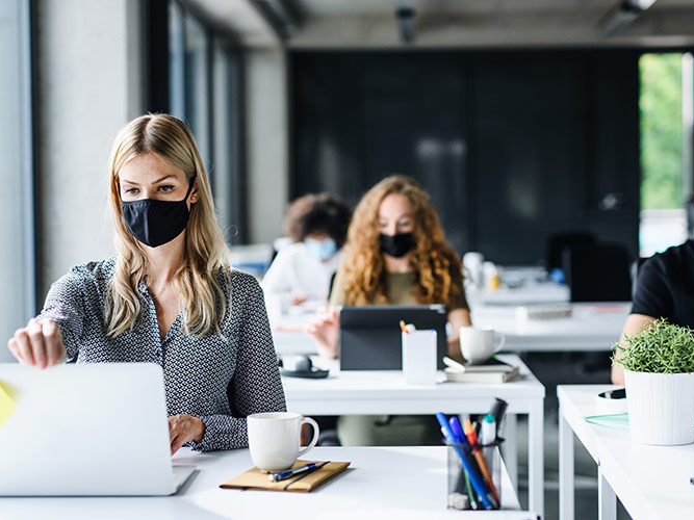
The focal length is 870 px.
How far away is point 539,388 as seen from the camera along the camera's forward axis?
2.35 metres

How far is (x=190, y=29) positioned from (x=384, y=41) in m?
2.29

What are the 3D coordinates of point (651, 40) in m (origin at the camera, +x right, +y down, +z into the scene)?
(2.90, -2.10, 8.26)

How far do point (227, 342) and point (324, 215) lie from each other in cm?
307

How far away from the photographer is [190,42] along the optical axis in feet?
22.6

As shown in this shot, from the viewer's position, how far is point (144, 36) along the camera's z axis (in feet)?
14.7

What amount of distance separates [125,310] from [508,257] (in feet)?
23.5

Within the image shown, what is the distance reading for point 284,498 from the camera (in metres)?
1.40

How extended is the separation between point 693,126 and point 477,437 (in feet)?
26.2

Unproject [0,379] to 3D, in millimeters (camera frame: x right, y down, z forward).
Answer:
(-520, 179, 1324)

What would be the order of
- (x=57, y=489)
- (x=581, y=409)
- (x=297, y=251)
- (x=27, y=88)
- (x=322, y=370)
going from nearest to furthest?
1. (x=57, y=489)
2. (x=581, y=409)
3. (x=322, y=370)
4. (x=27, y=88)
5. (x=297, y=251)

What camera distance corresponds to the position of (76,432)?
1.35 m

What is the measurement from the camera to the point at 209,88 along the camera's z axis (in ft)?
23.9

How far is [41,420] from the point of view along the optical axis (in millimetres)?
1338

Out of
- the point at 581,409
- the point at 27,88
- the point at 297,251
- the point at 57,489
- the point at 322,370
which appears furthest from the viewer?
the point at 297,251

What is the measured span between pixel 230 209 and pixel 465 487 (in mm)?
6841

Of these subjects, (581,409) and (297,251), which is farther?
(297,251)

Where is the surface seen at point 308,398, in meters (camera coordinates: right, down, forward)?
(-0.11, 0.38, 2.39)

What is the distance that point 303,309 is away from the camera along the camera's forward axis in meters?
4.26

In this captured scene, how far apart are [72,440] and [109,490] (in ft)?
0.37

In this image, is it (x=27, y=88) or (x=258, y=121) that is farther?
(x=258, y=121)

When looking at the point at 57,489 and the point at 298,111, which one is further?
the point at 298,111

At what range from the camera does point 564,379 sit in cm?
434
